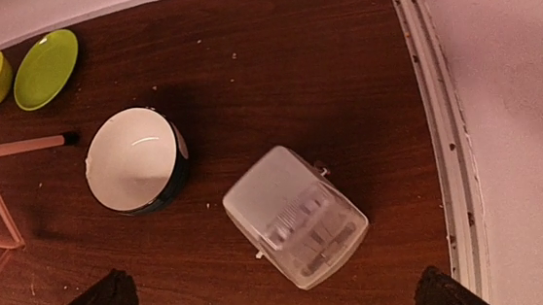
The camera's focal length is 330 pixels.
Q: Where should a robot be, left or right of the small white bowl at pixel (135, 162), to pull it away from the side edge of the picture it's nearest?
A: right
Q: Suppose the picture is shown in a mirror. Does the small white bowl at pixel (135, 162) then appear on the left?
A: no
